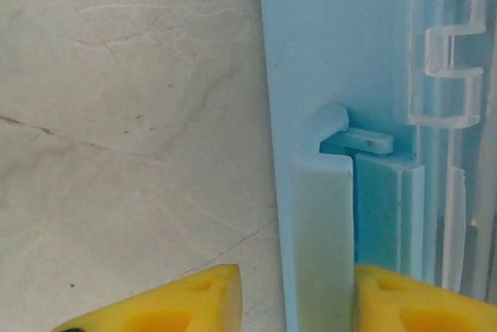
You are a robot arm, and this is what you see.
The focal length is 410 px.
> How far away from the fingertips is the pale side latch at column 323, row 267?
16 mm
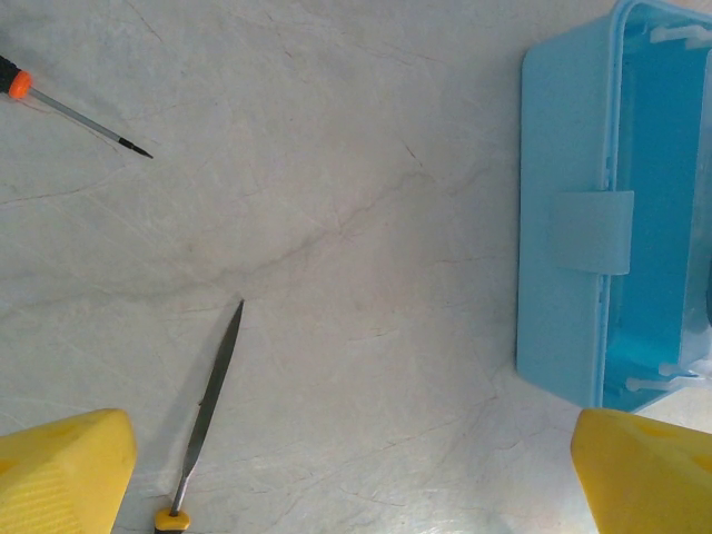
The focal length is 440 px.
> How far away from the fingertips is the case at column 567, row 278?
243 mm
